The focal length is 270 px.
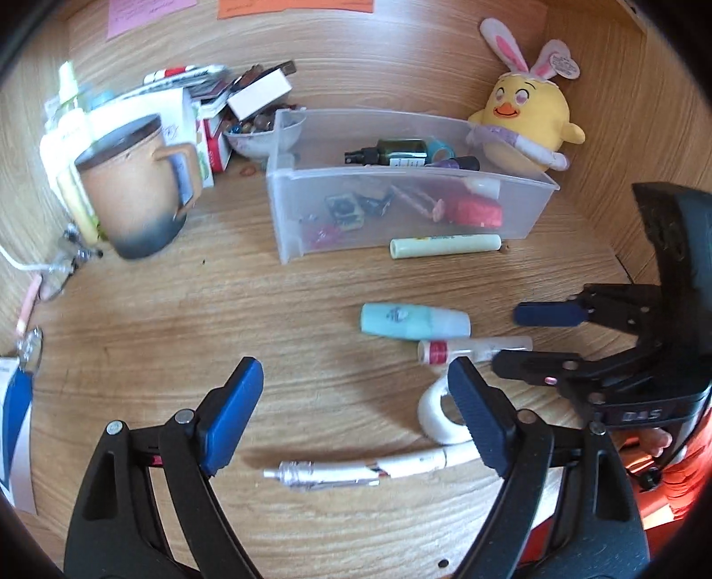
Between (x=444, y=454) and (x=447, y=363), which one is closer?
(x=444, y=454)

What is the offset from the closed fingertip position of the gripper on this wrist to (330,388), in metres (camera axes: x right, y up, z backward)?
(-0.014, -0.022, -0.020)

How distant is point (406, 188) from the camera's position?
17.9 centimetres

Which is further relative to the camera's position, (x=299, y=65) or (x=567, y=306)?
(x=299, y=65)

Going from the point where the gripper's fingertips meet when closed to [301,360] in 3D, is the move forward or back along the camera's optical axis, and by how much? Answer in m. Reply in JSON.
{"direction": "forward", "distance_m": 0.030}

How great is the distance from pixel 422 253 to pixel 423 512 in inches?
7.23

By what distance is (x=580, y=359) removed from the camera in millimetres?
102

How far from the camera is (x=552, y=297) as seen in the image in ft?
0.679

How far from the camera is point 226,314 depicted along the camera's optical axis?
17.6cm

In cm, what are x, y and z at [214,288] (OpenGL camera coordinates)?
(-10.8, 0.1, -18.9)

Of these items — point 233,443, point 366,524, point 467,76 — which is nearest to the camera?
point 233,443

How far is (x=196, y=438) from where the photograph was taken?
0.202ft

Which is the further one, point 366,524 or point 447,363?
point 447,363

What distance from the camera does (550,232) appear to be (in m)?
0.275

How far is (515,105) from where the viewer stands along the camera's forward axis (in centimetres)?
27.8

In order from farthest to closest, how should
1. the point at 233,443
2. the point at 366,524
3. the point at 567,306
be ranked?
1. the point at 567,306
2. the point at 366,524
3. the point at 233,443

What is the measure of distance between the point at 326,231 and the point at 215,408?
151mm

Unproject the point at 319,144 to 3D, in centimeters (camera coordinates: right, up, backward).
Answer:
(-4.2, 16.8, -28.6)

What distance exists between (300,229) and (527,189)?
0.646 ft

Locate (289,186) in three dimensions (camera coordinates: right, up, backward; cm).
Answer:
(-4.1, 6.3, -15.8)

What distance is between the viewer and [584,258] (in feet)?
0.832

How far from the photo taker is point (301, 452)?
0.412ft

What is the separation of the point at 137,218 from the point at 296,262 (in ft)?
0.482

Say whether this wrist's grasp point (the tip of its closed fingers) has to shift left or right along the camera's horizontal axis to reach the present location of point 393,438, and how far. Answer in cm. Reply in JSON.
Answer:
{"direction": "right", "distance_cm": 2.1}

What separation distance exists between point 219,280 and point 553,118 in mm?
454

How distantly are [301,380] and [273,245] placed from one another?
120 mm

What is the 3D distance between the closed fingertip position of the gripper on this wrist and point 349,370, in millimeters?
32
